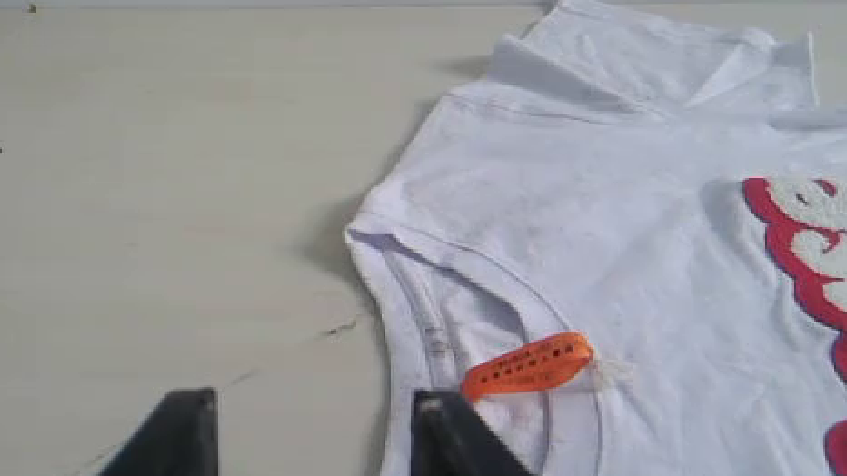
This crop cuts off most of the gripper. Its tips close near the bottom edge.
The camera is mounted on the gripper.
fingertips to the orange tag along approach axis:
7.6 inches.
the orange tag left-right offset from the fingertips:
Right by 3.5 inches.
